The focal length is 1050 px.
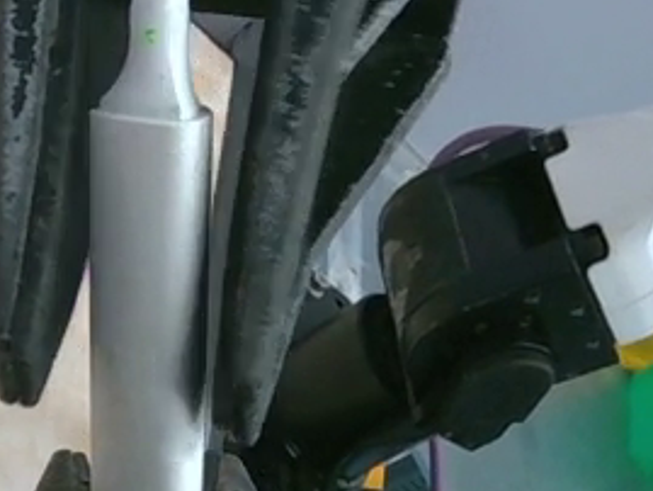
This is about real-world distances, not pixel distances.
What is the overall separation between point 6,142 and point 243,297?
0.094 feet

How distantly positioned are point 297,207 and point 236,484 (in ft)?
0.127

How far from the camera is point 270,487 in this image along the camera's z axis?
1.372 ft

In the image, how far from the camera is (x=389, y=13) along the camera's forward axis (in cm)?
13.2

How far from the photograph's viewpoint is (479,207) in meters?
0.380

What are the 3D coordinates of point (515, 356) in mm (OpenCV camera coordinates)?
(61, 37, 358)

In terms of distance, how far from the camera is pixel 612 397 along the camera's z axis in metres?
0.784

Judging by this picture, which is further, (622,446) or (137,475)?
(622,446)

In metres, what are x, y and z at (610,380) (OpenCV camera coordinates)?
(0.201, 0.099, 0.795)

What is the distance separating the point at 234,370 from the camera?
0.104 m

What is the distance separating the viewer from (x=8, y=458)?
32.7 centimetres

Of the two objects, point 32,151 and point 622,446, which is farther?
point 622,446

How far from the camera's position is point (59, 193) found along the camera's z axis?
10.8 centimetres

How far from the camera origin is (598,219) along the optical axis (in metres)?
0.362

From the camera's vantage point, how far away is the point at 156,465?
0.355 ft

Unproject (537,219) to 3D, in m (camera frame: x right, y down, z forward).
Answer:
(0.069, -0.008, 0.370)

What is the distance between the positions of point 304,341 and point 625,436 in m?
0.407

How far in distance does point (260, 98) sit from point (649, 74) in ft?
2.131

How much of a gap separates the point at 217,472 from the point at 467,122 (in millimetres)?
623

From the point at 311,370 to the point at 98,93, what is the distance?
30.5cm
